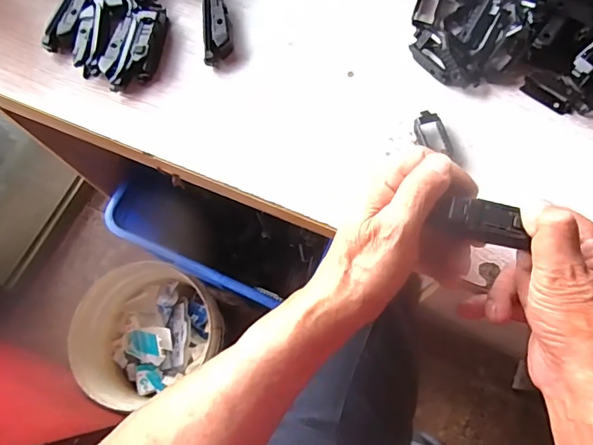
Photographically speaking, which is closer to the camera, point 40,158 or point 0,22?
point 0,22

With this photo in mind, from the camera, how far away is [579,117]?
0.384m

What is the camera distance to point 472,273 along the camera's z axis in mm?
352

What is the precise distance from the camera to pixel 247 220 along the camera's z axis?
1.042 meters

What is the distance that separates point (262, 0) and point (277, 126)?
0.132 meters

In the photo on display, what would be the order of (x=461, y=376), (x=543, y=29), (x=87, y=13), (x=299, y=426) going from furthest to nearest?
1. (x=461, y=376)
2. (x=299, y=426)
3. (x=87, y=13)
4. (x=543, y=29)

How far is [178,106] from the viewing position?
41.2cm

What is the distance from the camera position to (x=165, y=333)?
38.83 inches

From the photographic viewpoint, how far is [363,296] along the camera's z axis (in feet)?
0.922

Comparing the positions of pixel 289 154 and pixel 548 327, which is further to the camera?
pixel 289 154

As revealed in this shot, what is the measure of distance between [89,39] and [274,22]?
167 millimetres

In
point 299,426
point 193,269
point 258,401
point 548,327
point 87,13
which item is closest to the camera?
point 548,327

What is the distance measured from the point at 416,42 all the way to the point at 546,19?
0.105 m

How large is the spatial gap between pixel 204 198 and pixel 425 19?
65.9 centimetres

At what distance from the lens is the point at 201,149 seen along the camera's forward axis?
1.306 ft

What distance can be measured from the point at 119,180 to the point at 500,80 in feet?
2.299

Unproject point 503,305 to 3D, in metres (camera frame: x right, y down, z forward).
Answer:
(0.137, 0.054, 0.309)

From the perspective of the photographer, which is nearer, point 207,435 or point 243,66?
point 207,435

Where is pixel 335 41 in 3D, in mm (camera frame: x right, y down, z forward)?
(36, -167, 418)

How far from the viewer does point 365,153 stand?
392 mm

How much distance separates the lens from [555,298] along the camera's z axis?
0.257m

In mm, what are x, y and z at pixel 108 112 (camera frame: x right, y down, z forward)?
(-162, -96, 403)

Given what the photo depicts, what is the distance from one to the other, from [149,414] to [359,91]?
302 mm
